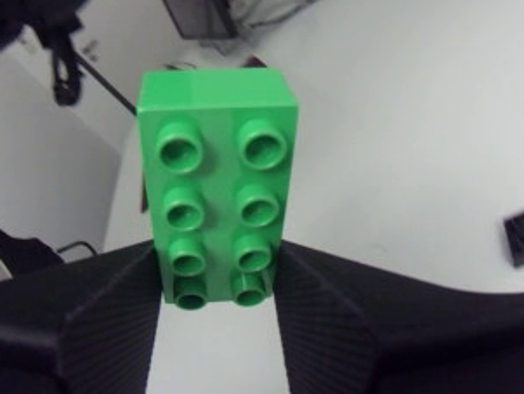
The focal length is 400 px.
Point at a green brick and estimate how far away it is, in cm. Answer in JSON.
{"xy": [217, 113], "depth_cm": 7.4}
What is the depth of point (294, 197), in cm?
43.8
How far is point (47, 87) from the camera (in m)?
2.727
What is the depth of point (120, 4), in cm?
261.4
